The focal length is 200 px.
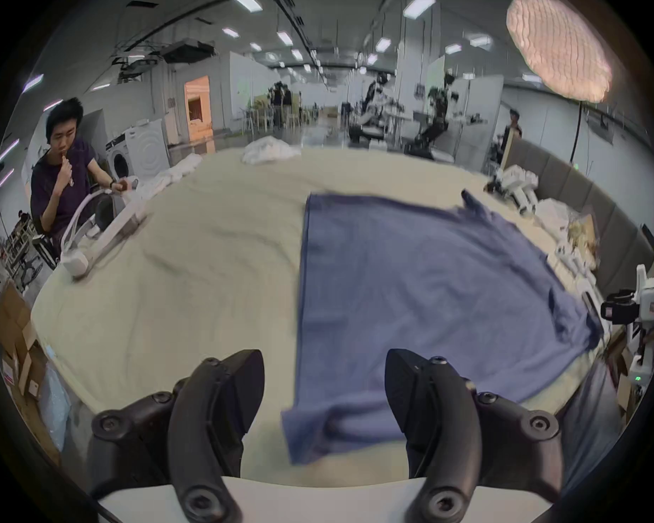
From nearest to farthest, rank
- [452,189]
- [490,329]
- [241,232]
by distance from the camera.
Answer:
[490,329] → [241,232] → [452,189]

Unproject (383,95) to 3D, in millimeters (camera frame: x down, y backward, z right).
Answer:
(-3232, -2924, 1107)

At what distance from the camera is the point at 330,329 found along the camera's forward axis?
211 millimetres

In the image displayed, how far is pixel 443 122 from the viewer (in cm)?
194.9

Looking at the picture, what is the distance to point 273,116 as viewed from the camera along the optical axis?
484.6 centimetres

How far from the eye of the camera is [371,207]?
0.42 m

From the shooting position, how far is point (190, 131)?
4.69 m

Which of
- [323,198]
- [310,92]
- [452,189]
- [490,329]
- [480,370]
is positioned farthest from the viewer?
[310,92]

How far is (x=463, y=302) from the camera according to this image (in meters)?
0.24

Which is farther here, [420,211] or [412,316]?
[420,211]

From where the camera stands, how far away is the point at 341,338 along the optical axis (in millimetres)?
204

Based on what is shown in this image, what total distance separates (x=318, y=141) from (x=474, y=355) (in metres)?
4.29

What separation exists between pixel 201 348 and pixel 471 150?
3679 mm

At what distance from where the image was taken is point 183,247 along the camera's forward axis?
297mm

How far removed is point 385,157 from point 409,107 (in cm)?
529.2

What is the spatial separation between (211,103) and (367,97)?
504.5 centimetres

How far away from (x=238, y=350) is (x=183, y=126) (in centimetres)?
780.6

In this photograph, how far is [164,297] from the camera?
0.719 feet

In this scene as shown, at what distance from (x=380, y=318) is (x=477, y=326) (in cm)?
14.6

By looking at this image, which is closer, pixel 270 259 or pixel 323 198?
pixel 270 259

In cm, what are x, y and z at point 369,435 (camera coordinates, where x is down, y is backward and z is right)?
(15.4, -13.1, 3.8)

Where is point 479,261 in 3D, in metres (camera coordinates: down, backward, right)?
(-0.001, -0.318, 0.298)

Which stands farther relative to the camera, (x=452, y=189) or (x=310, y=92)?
(x=310, y=92)
